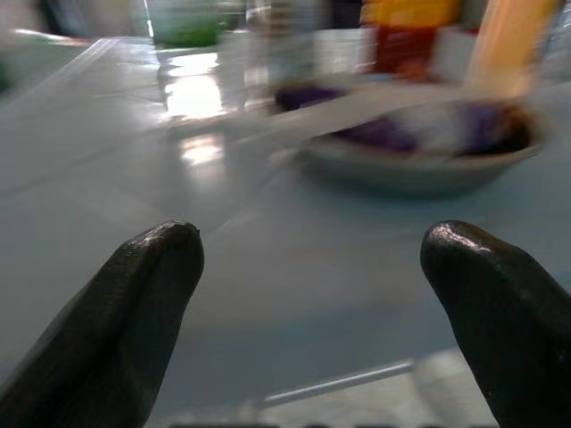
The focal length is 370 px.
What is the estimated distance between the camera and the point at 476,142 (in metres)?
0.196

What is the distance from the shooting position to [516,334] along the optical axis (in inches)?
2.56

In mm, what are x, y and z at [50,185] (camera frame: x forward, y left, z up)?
(195, 130, 17)

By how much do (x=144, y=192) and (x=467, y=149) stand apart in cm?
17.3

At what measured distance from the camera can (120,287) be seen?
0.209 feet

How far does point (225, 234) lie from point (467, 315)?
103mm

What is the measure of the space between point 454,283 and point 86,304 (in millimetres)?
78

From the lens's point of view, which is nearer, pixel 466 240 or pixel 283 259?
pixel 466 240

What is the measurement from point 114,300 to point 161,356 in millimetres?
21

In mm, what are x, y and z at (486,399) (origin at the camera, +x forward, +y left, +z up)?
(76, -42, -39)

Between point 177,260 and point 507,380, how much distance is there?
7.2 cm

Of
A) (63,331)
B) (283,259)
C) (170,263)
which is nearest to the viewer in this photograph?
(63,331)

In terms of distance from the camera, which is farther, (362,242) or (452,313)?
(362,242)

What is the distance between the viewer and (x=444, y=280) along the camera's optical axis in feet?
0.296

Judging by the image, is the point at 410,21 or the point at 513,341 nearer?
the point at 513,341

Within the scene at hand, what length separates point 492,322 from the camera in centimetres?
7.1

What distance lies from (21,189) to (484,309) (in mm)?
220

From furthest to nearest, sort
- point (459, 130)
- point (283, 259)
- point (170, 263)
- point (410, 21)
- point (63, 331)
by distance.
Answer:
point (410, 21) > point (459, 130) > point (283, 259) > point (170, 263) > point (63, 331)

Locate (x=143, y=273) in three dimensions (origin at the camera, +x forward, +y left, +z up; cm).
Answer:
(6.8, 2.7, -1.1)

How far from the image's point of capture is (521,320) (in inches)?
2.51

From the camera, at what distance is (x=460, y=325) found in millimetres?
84

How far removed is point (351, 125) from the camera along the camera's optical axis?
0.192m

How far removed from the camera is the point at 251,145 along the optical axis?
23.5cm
